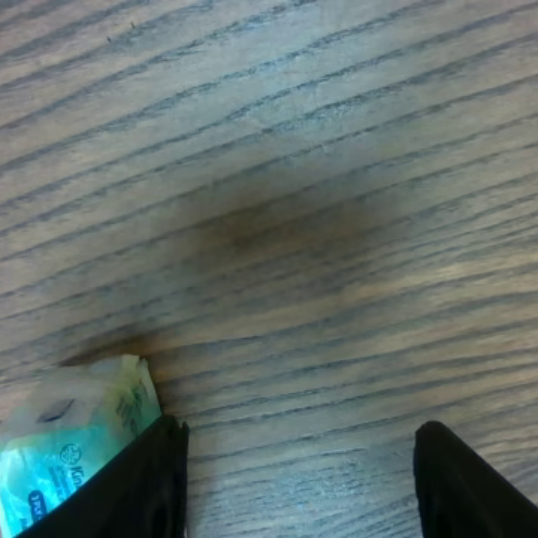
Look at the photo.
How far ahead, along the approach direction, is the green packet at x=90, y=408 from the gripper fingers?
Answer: 1.4 centimetres.
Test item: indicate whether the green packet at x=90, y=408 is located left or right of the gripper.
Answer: Left.
